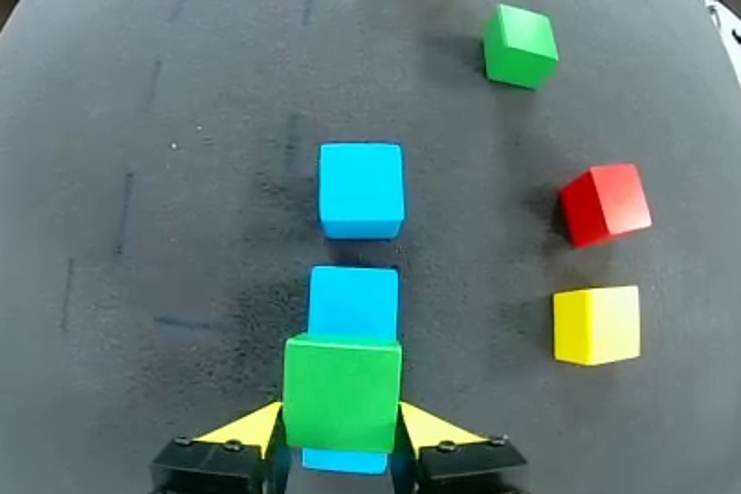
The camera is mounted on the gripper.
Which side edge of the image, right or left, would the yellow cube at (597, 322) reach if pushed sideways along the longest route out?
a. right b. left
b.
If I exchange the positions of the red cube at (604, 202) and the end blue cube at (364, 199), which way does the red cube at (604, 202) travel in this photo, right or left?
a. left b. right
a.
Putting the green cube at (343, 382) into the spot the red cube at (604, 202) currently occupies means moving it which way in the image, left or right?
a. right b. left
a.
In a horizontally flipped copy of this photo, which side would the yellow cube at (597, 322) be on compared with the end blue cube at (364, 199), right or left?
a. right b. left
b.
